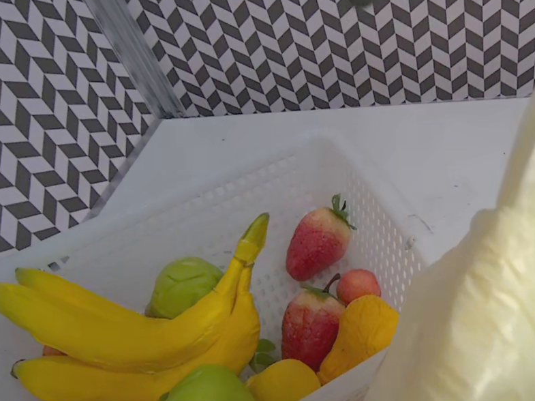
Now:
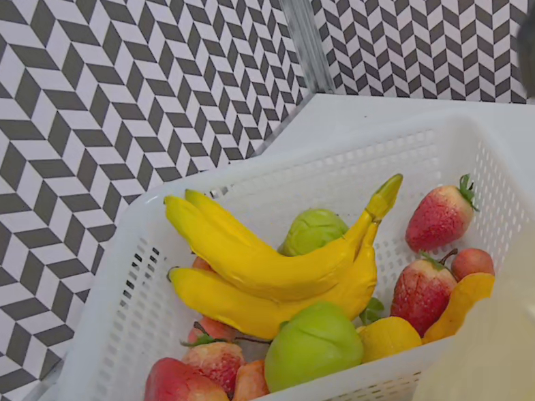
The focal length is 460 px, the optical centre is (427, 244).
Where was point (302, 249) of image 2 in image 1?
[172, 309]
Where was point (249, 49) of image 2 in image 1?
[69, 83]
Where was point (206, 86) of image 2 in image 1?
[21, 135]
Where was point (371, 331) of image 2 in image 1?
[263, 380]
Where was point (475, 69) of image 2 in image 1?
[333, 74]
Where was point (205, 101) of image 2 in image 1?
[23, 152]
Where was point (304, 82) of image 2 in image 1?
[146, 108]
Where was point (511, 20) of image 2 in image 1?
[360, 23]
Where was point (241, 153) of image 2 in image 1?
[83, 202]
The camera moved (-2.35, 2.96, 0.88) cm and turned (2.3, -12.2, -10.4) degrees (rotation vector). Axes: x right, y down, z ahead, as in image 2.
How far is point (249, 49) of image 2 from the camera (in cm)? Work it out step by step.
Match in image 1: (69, 83)
Lens distortion: small, but non-square pixels can throw off triangulation
Depth: about 65.7 cm
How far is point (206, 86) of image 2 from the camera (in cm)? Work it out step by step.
Match in image 1: (21, 135)
Lens distortion: small, but non-square pixels can throw off triangulation
Depth: about 59.8 cm
